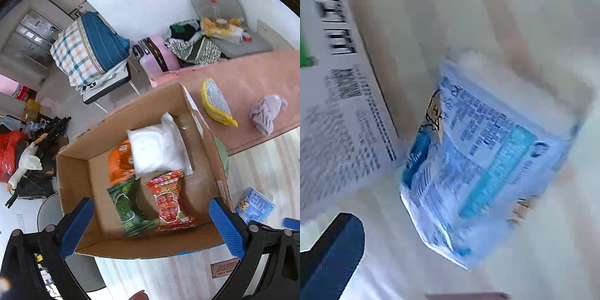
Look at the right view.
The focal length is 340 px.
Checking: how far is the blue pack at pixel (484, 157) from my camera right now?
That's 15.1 centimetres.
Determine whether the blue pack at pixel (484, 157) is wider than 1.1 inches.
yep
